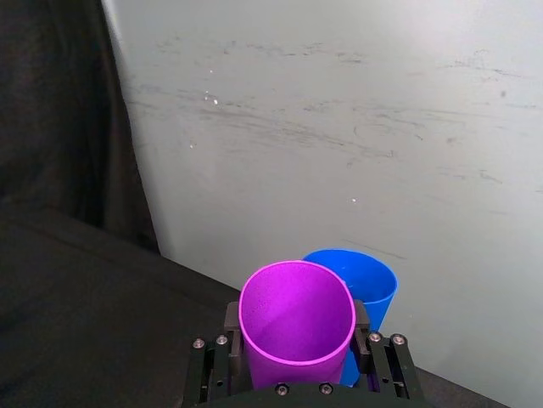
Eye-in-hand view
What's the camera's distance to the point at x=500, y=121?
44.4 cm.
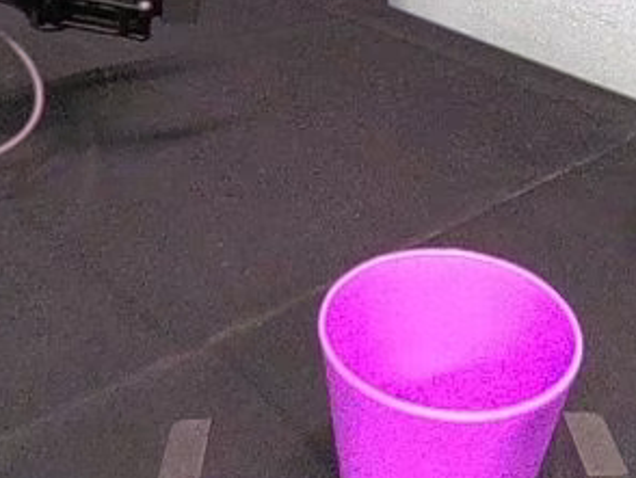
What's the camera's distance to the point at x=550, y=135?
48.3 cm.
